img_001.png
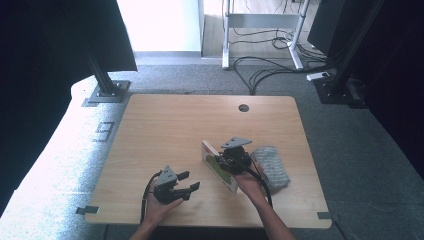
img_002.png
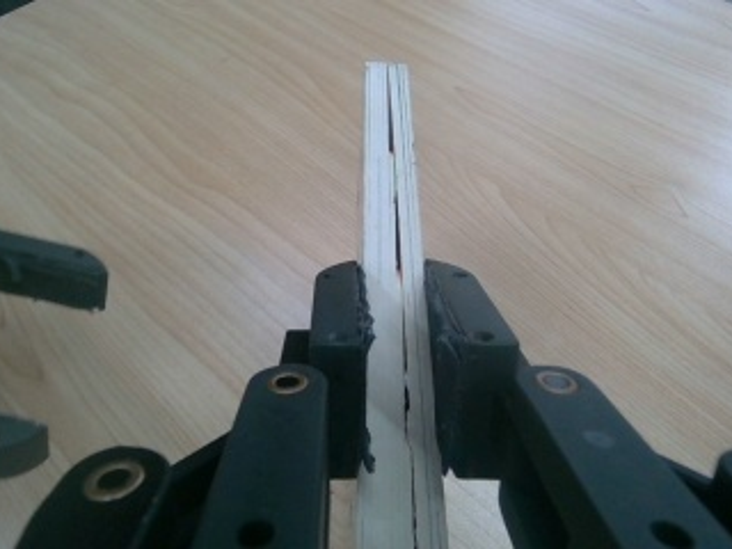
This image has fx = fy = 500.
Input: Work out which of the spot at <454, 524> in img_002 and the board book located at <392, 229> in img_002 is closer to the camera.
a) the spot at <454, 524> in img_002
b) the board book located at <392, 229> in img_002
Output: b
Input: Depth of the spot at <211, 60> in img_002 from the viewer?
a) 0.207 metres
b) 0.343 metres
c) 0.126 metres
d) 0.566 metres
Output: b
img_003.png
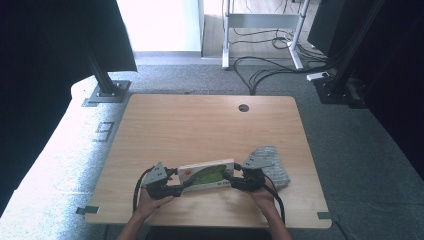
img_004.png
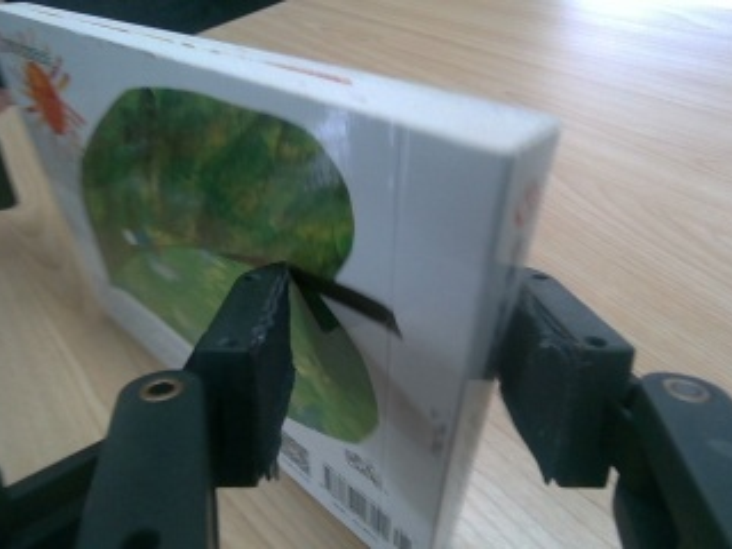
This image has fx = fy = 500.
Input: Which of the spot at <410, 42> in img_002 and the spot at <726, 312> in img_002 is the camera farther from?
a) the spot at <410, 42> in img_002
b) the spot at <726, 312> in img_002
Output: a
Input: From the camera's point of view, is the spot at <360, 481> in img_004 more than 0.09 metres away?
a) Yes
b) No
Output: a
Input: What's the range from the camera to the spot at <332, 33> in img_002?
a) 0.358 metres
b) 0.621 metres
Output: a
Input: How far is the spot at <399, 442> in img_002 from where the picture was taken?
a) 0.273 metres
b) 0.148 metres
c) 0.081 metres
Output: c
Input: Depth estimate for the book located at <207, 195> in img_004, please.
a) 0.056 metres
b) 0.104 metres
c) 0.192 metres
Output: b
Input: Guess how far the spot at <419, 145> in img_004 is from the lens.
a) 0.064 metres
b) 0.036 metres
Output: a
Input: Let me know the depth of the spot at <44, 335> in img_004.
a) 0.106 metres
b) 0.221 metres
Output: b
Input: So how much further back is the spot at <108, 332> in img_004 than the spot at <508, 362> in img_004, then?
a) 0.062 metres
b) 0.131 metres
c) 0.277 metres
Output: b
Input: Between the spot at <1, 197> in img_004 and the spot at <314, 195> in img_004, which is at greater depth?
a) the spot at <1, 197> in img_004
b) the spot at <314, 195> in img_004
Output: a
